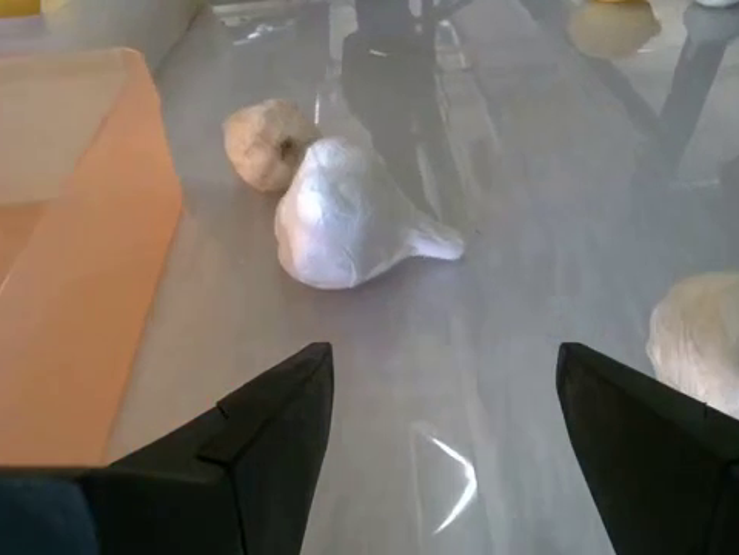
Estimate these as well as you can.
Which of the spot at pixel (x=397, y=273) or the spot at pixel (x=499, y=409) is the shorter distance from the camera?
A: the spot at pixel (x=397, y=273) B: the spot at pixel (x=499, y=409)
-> B
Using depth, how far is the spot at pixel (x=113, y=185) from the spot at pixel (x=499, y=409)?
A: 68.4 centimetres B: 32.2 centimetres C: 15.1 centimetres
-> C
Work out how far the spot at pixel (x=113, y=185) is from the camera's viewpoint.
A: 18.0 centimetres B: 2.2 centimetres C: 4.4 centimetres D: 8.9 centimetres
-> A
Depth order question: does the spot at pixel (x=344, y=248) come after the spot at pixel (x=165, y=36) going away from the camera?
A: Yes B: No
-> B
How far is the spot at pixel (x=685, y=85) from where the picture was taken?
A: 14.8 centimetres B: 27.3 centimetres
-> B
